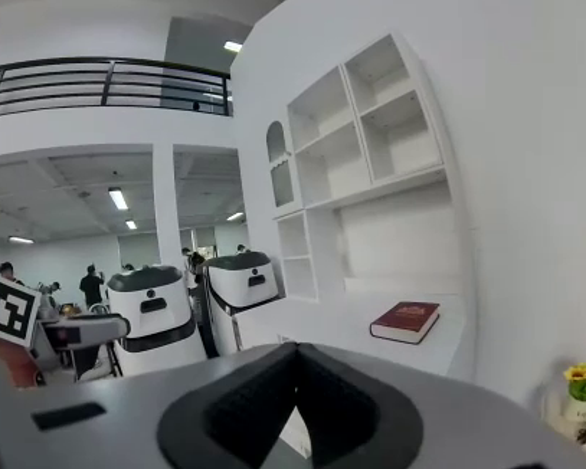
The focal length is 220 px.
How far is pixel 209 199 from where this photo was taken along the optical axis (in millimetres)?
4621

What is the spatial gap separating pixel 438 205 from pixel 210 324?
71.21 inches

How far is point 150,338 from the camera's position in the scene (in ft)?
3.735

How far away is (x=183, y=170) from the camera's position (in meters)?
2.961

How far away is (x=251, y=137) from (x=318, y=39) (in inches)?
46.15

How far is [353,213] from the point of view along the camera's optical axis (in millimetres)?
1239

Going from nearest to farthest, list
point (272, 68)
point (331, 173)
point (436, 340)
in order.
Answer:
1. point (436, 340)
2. point (331, 173)
3. point (272, 68)

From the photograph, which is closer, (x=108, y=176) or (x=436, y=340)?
(x=436, y=340)

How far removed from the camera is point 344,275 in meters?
1.332

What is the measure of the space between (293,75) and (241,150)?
1095mm

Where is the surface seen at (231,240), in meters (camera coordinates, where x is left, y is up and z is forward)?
(1.574, -0.161, 5.396)

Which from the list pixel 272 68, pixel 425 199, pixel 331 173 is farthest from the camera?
pixel 272 68

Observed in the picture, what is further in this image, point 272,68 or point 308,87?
point 272,68

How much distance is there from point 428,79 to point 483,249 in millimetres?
798

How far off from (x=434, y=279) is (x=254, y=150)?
196.8 centimetres

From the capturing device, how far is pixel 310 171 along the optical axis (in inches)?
46.97

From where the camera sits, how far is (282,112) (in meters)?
1.173

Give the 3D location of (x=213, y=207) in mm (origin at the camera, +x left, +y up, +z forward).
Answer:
(1802, 609, 4770)

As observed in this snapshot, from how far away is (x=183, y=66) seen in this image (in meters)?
2.310

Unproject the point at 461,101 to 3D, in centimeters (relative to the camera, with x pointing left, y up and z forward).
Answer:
(-70.7, 56.9, 69.1)

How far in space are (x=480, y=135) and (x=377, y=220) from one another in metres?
0.631

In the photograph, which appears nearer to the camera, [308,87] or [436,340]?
[436,340]

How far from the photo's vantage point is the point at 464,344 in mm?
508
